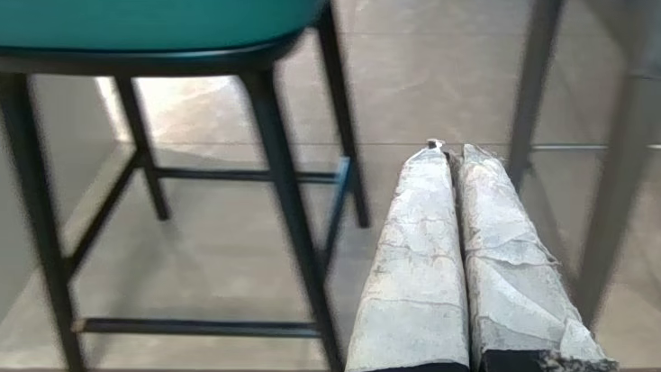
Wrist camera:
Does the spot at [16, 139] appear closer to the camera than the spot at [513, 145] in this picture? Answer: Yes
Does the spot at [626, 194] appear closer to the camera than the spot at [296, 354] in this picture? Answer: Yes
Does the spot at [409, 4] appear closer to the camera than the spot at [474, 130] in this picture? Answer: No
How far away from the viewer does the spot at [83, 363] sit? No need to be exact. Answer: Roughly 0.92 metres
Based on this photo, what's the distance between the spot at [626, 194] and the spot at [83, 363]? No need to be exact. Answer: Roughly 0.80 metres
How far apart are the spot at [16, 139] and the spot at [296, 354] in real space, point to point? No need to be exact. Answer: Roughly 0.51 metres
